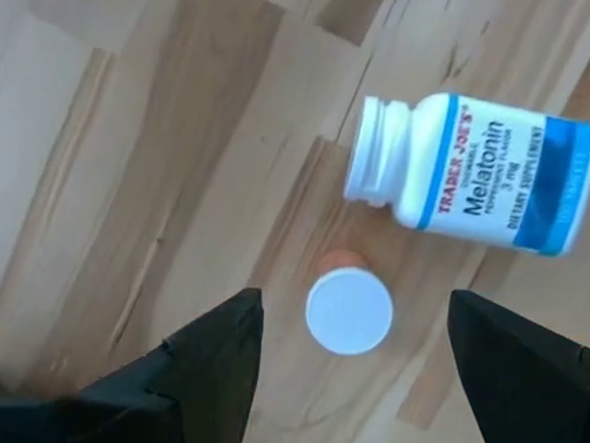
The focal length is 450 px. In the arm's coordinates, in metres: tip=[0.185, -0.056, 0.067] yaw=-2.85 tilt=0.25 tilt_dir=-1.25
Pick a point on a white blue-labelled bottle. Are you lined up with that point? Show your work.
White blue-labelled bottle: at (479, 167)
Going straight down, the gripper lands at: (357, 281)
Gap right in the picture ≈ 0.041 m
Gap up in the picture ≈ 0.037 m
Picture right, in the arm's axes = (cos(yaw), sin(yaw)) = (cos(-2.85), sin(-2.85)) = (-0.958, -0.287)
Picture up, in the arm's axes = (-sin(yaw), cos(yaw)) = (0.287, -0.958)
Move = gap right × picture right + gap up × picture up = 0.041 × (-0.958, -0.287) + 0.037 × (0.287, -0.958) = (-0.029, -0.047) m
Goal = tip + move = (0.185, -0.056) + (-0.029, -0.047) = (0.156, -0.103) m
Distance to move = √((-0.029)² + (-0.047)²) = 0.055 m
Lined up (within 0.02 m)? 0.055 ≥ 0.02, so no
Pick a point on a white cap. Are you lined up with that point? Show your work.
White cap: at (351, 299)
Going straight down, the gripper lands at: (357, 281)
Gap right in the picture ≈ -0.002 m
Gap up in the picture ≈ -0.007 m
Picture right, in the arm's axes = (cos(yaw), sin(yaw)) = (cos(-2.85), sin(-2.85)) = (-0.958, -0.287)
Picture up, in the arm's axes = (-sin(yaw), cos(yaw)) = (0.287, -0.958)
Move = gap right × picture right + gap up × picture up = -0.002 × (-0.958, -0.287) + (-0.007) × (0.287, -0.958) = (0.000, 0.007) m
Goal = tip + move = (0.185, -0.056) + (0.000, 0.007) = (0.185, -0.049) m
Distance to move = √(0.000² + 0.007²) = 0.007 m
Lined up (within 0.02 m)? 0.007 < 0.02, so yes
